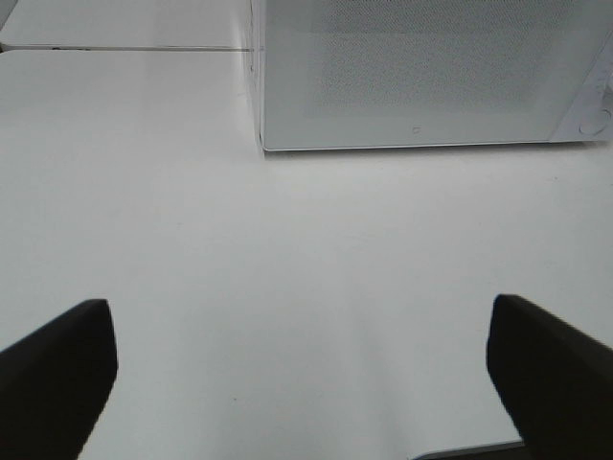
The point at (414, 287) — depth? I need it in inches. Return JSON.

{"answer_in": 17.3}

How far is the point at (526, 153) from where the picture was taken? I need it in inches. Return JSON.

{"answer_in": 22.6}

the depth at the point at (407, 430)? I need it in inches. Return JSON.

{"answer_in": 14.0}

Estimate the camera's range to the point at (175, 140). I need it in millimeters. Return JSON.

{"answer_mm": 557}

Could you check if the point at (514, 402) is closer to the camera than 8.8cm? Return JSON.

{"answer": false}

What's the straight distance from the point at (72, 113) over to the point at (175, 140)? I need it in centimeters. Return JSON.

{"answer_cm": 13.7}

